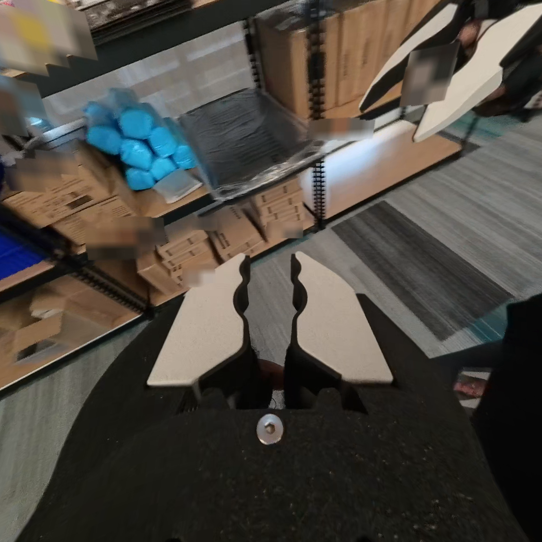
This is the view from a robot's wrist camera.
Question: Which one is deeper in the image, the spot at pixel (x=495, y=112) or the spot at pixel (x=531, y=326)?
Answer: The spot at pixel (x=531, y=326).

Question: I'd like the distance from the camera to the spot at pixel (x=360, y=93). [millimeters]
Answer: It's roughly 1144 millimeters from the lens.

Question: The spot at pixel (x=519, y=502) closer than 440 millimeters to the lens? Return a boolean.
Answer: true

